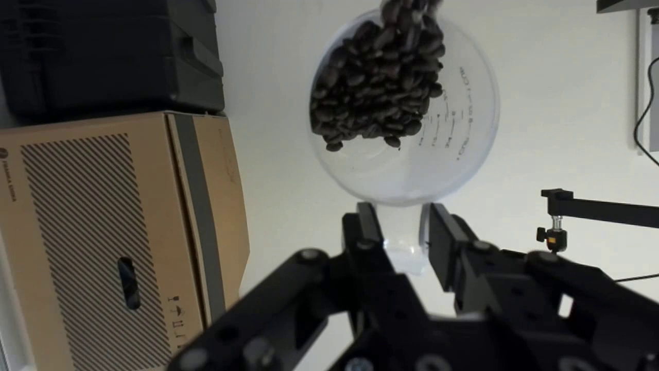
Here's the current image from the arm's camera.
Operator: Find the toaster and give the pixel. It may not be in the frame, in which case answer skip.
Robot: skip
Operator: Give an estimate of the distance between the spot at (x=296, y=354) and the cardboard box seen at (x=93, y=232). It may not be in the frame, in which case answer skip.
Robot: 610 millimeters
